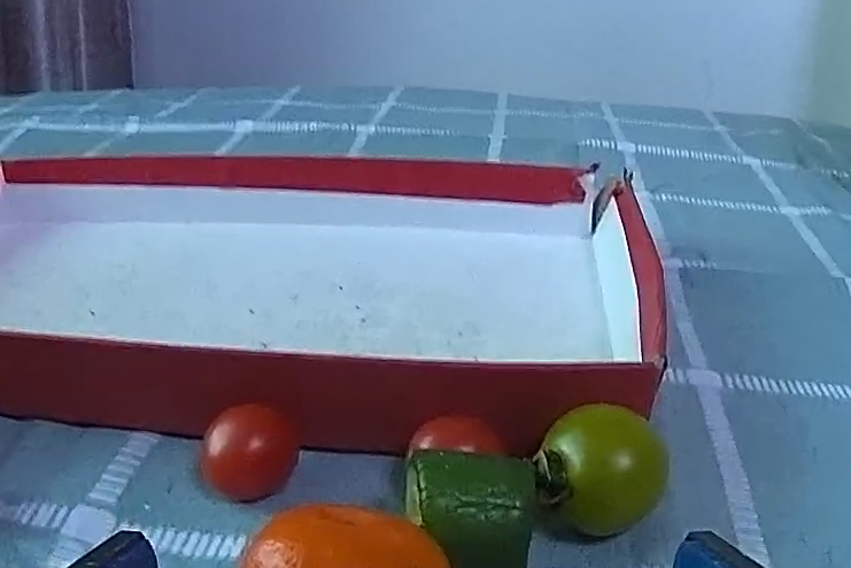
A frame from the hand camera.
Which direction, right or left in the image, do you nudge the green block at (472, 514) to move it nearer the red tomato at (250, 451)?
left
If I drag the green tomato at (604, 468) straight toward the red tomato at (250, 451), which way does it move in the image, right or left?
left
